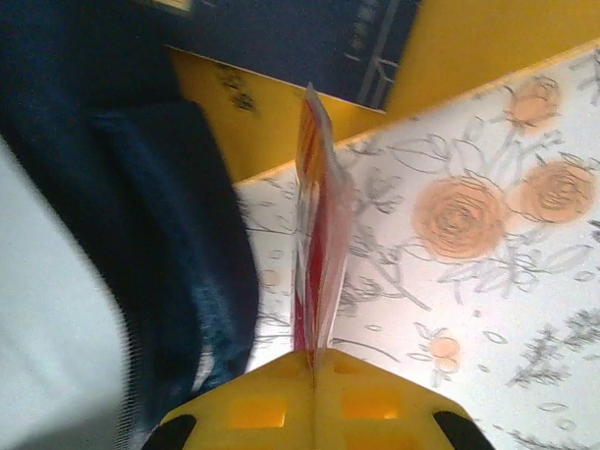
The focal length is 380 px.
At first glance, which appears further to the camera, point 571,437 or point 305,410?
point 571,437

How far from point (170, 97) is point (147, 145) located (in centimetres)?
3.4

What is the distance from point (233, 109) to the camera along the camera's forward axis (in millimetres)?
167

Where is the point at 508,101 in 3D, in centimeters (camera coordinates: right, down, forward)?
(8.6, -5.1, 15.5)

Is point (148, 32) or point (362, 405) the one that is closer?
point (362, 405)

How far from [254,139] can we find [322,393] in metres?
0.122

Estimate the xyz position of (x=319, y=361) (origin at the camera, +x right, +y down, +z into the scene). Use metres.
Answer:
(0.004, 0.029, 0.082)

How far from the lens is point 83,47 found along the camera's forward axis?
117 mm

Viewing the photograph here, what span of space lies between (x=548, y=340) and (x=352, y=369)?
14.4 centimetres

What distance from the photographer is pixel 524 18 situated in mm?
132

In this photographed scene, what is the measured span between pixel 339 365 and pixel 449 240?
0.113m

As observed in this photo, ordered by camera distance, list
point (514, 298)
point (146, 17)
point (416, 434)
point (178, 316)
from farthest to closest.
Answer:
1. point (514, 298)
2. point (146, 17)
3. point (178, 316)
4. point (416, 434)

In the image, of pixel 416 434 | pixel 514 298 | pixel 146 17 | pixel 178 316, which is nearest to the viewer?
pixel 416 434

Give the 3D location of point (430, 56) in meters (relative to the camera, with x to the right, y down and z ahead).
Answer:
(0.049, -0.063, 0.142)

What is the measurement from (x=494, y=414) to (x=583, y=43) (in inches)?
6.69

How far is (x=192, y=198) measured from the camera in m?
0.124

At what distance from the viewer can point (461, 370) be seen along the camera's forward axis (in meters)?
0.189

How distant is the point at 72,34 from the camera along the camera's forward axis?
116 millimetres

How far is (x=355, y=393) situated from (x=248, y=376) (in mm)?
22

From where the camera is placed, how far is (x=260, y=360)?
215 millimetres

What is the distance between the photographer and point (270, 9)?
0.470 feet

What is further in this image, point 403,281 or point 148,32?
point 403,281

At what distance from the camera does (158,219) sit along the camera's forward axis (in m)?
0.121
